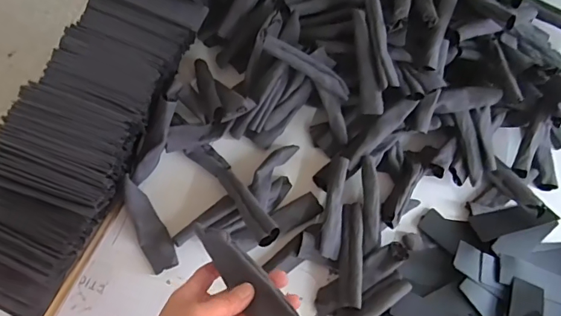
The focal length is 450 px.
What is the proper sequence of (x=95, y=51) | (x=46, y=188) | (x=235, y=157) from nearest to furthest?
(x=46, y=188) → (x=95, y=51) → (x=235, y=157)

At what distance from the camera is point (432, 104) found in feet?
2.25

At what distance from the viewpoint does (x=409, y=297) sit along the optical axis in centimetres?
63.9

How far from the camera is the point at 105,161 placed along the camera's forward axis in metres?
0.59

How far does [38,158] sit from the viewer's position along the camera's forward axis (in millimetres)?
600

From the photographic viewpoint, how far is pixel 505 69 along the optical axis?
69.8 cm

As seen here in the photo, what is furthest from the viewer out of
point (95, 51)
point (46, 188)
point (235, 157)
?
point (235, 157)

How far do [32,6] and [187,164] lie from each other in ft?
4.78

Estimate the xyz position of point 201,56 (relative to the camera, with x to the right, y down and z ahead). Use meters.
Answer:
(-0.137, -0.175, 0.787)

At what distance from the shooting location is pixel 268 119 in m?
0.72

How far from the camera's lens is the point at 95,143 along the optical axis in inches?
23.64

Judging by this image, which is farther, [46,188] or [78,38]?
[78,38]

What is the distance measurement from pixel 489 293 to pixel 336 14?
46.9 centimetres

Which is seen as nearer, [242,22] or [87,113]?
[87,113]

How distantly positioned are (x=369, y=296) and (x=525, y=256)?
0.864ft

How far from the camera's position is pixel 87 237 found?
638 millimetres

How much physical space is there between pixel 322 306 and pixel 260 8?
466 millimetres

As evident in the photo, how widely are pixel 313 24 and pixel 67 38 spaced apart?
1.209 ft

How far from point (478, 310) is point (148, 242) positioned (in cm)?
47.0

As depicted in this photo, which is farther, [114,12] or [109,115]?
[114,12]

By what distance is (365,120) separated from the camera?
2.356 feet

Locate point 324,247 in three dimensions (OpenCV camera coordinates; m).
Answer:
(0.063, 0.126, 0.642)

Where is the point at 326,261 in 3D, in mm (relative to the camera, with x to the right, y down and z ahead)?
(65, 148, 652)
